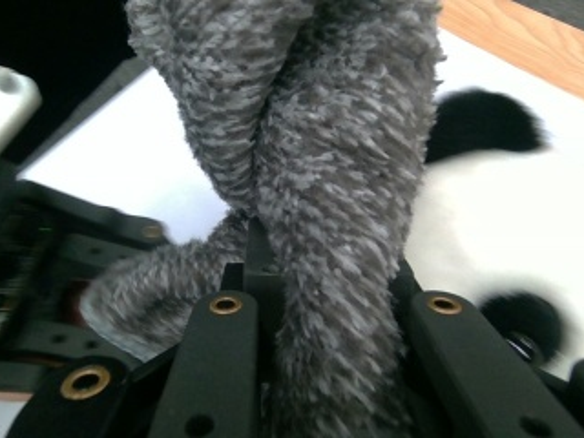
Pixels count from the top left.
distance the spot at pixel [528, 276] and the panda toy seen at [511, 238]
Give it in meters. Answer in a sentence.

As the crow flies, the spot at pixel [528, 276] to the panda toy seen at [511, 238] is 0.026 meters.

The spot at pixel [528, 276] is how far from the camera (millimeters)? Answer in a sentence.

Along the camera's viewing axis, the spot at pixel [528, 276] is 253 millimeters out.

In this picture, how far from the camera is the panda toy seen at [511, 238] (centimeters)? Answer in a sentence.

The depth of the panda toy seen at [511, 238] is 26.4 centimeters.

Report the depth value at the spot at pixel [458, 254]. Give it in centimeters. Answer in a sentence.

The spot at pixel [458, 254] is at a depth of 26.7 centimeters.

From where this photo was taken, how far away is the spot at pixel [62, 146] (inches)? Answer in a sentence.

The z-distance from the camera to the spot at pixel [62, 146] is 15.4 inches.

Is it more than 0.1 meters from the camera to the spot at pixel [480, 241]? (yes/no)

Yes.

